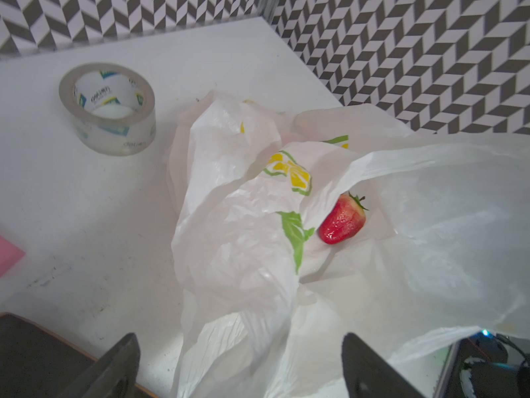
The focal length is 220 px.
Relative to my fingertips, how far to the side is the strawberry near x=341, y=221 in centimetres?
right 15 cm
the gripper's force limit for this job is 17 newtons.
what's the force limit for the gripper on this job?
the gripper's force limit is 17 newtons.
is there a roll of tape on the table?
yes, there's a roll of tape on the table.
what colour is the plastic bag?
mostly white
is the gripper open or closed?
the gripper is open.
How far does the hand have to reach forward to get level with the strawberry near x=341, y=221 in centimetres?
21 cm
